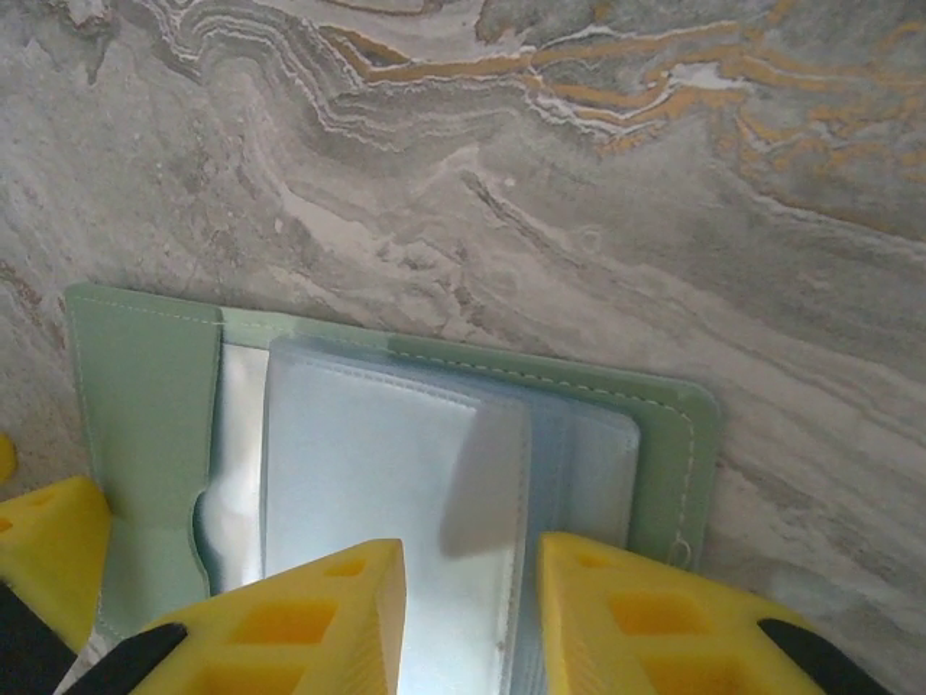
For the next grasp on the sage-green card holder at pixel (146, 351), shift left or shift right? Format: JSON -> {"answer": "left"}
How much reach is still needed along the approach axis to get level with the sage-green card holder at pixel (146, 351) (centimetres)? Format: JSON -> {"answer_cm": 6.0}
